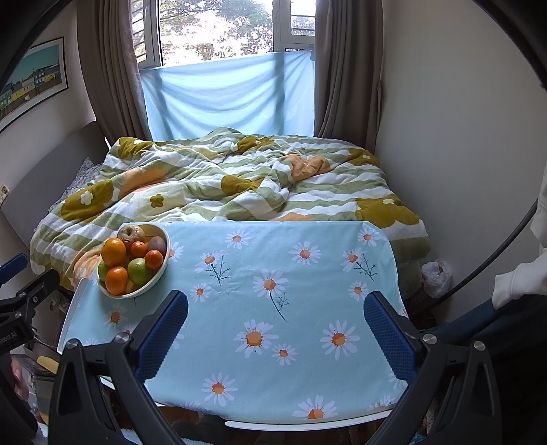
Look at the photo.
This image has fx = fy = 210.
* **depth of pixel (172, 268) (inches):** 15.6
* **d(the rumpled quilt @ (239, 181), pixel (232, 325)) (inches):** 25.4
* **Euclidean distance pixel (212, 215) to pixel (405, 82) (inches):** 46.3
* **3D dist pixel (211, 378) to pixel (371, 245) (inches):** 15.8
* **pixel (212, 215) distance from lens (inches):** 29.8
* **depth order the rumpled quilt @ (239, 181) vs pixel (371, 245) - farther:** rumpled quilt @ (239, 181)
